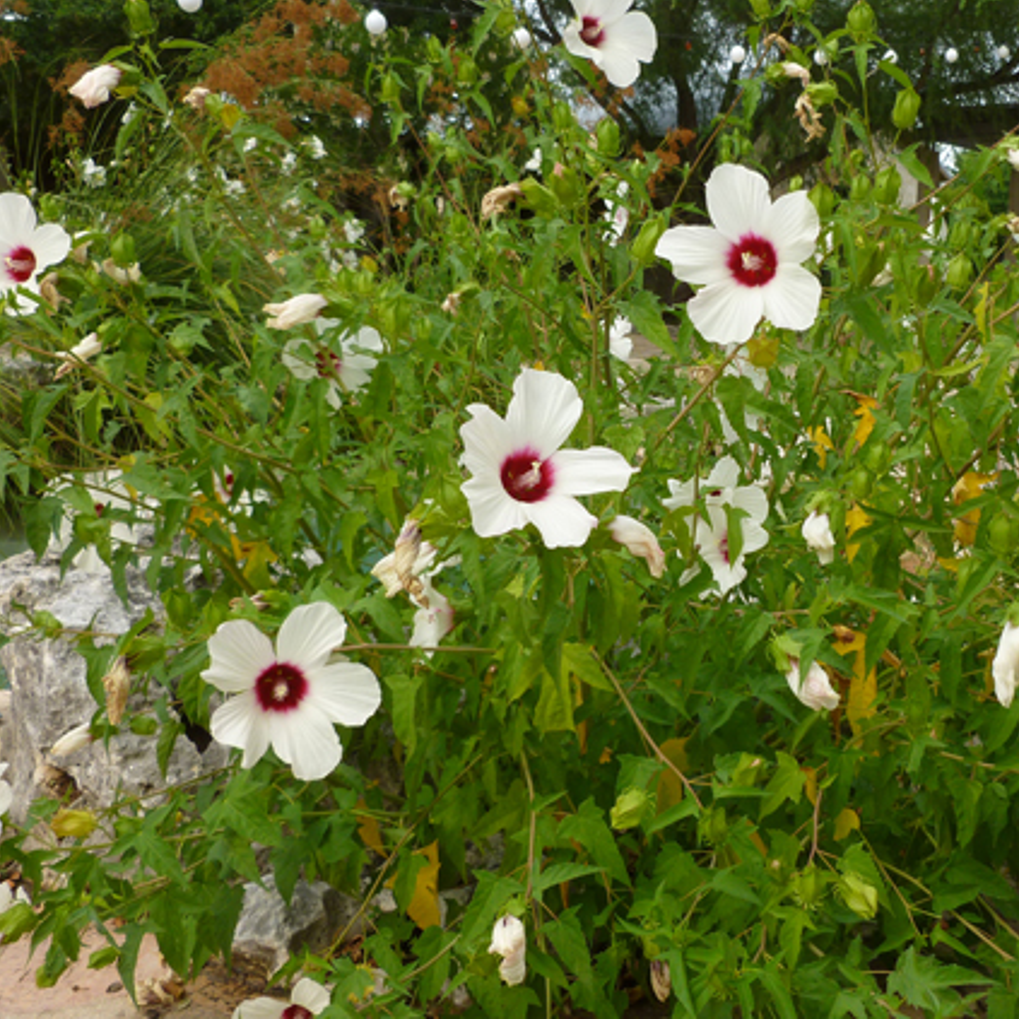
1. How wide should I open the fingers to get around the white hibiscus flower seen at (290, 690) in cm?
Close to 11.1 centimeters.
2. If I'm looking through this camera, how far away is the white hibiscus flower seen at (290, 690) in cm?
Estimated at 110.2 centimeters.
3. How far from the white hibiscus flower seen at (290, 690) is the yellowing leaf seen at (858, 678) in cm?
About 41.3 centimeters apart.
